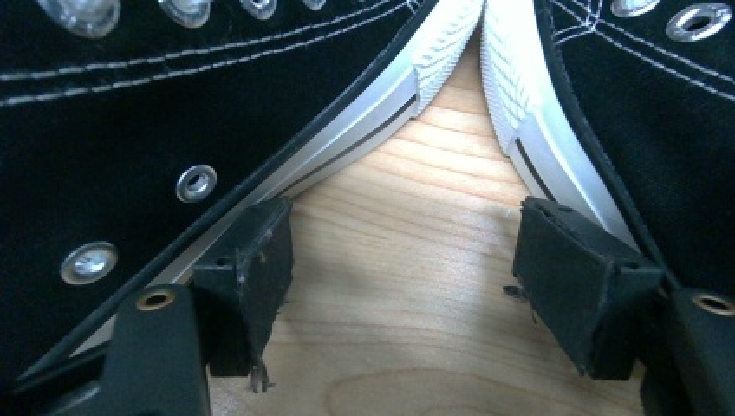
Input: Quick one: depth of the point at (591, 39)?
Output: I'd say 9.2 cm.
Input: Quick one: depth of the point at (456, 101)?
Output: I'd say 13.8 cm.
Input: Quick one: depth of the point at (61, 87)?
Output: I'd say 6.3 cm.
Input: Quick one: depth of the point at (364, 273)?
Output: I'd say 12.8 cm.
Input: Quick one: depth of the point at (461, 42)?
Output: I'd say 12.3 cm.
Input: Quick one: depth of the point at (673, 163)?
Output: I'd say 8.6 cm.
